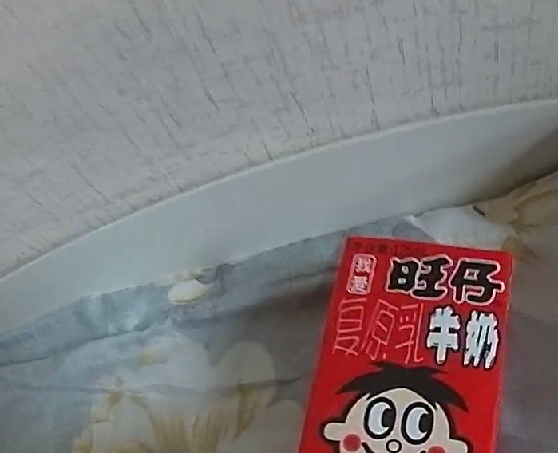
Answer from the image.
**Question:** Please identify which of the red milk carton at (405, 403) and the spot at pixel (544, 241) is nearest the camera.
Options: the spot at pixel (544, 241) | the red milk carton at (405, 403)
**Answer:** the red milk carton at (405, 403)

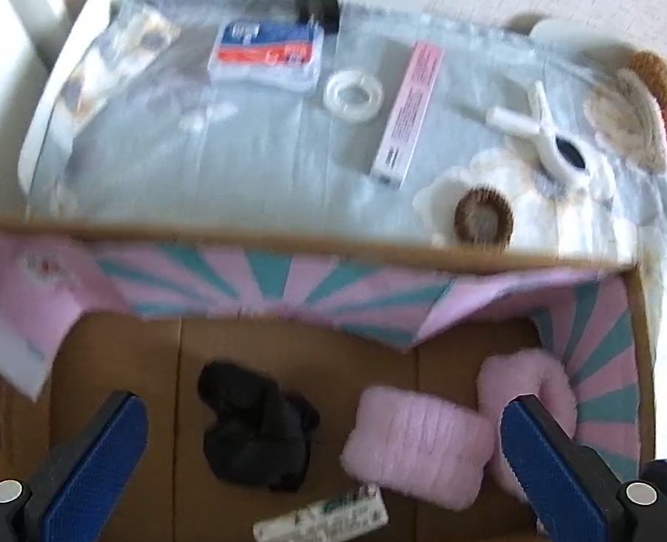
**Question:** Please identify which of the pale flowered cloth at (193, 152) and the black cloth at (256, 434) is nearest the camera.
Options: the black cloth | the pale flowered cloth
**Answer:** the black cloth

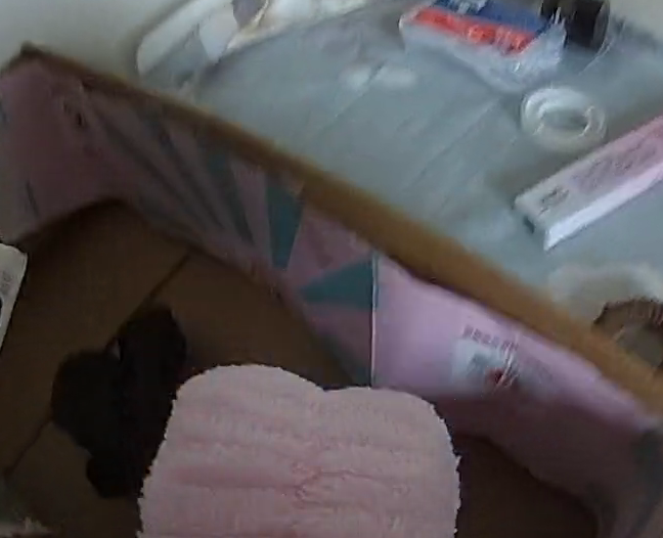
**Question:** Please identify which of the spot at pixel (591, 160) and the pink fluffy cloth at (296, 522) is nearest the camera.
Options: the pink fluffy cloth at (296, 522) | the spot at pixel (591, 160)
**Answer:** the pink fluffy cloth at (296, 522)

